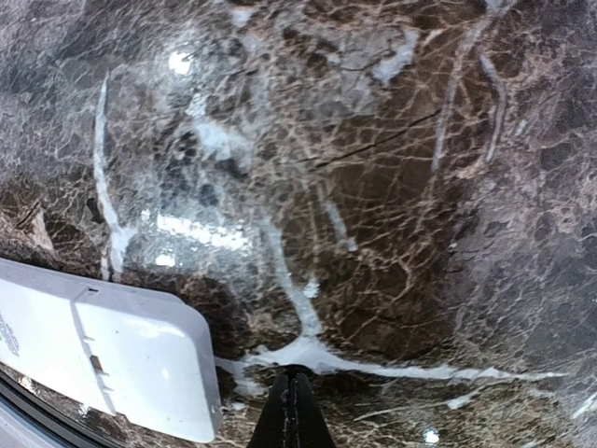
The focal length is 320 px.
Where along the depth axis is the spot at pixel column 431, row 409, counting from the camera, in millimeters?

Maybe 92 mm.

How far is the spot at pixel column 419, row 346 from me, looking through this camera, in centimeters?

It's about 8.4 cm away.

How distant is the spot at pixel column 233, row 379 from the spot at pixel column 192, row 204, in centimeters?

I get 6.0 cm.

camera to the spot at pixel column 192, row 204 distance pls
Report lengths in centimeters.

Close to 8.1 cm.

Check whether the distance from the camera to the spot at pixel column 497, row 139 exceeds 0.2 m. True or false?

False

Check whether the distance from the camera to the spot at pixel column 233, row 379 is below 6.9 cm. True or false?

False

